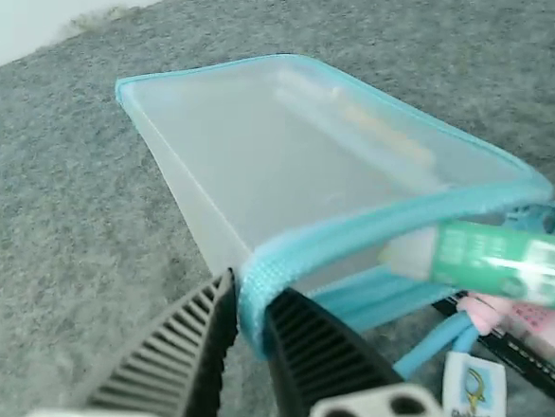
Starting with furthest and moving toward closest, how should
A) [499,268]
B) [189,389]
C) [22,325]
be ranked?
1. [22,325]
2. [499,268]
3. [189,389]

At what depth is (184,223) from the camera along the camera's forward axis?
0.697 ft

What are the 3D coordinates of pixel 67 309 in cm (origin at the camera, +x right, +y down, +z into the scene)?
(-9.8, 4.7, 20.1)

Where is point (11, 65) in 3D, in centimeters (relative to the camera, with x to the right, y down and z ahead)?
(-19.5, -10.5, 31.6)

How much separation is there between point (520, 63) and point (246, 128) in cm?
14.7

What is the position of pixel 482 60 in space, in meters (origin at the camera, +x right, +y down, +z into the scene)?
(0.109, -0.079, 0.227)

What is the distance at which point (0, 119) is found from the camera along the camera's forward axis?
11.21 inches

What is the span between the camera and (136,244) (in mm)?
212

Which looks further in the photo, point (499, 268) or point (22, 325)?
point (22, 325)

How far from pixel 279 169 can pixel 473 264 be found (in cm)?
10.4

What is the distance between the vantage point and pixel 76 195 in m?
0.24

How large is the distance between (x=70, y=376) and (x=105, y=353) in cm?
1.7

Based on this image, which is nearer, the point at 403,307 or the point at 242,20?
the point at 403,307

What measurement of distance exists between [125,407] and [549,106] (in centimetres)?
22.3

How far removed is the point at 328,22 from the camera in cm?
28.5

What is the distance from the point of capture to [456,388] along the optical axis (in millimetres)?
153

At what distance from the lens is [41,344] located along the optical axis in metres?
0.20

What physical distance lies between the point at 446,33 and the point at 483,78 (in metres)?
0.04

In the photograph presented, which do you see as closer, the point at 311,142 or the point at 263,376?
the point at 263,376

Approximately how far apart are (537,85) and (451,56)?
46 millimetres

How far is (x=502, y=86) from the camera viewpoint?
21.7cm

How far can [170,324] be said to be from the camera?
0.10 meters

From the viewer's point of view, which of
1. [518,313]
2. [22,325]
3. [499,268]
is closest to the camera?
[499,268]
